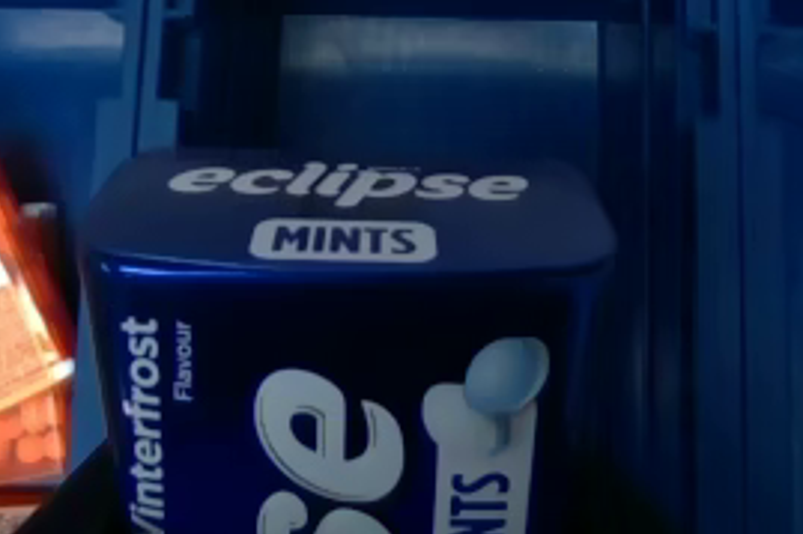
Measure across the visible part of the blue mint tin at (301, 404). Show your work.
True size ~ 3.1 cm
Edge pixels: (114, 404), (571, 404)
Size in pixels = 571 - 114 = 457 px
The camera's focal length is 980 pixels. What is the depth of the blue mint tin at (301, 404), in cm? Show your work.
Distance = focal length * true size / size in pixels = 980 * 3.1 / 457 = 6.6 cm
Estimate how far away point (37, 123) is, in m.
0.246
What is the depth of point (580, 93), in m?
0.239
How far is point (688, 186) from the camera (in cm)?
16.2
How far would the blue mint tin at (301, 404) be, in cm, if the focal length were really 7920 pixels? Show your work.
Distance = focal length * true size / size in pixels = 7920 * 3.1 / 457 = 53.7 cm
